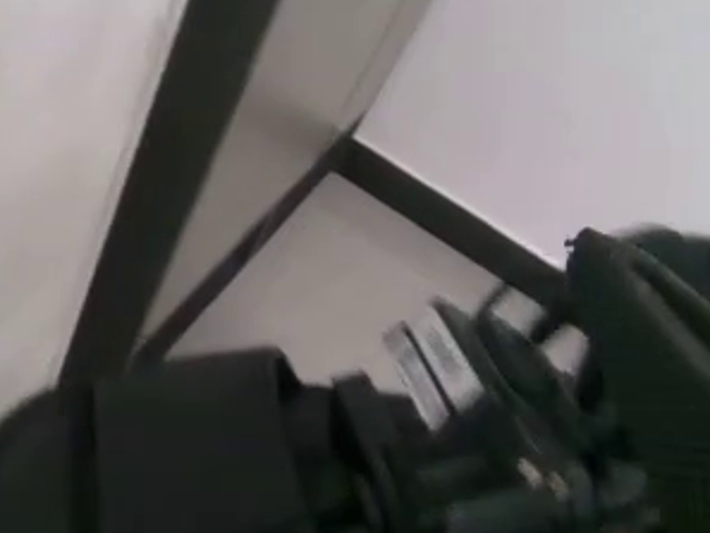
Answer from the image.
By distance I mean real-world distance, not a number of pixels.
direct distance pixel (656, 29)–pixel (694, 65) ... 0.07 m.
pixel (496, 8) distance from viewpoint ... 1.22 m.
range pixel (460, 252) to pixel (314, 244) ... 0.30 m.
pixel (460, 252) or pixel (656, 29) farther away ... Pixel (460, 252).
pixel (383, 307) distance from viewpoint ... 1.25 m.
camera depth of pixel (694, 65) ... 1.21 m.
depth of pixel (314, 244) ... 1.26 m.
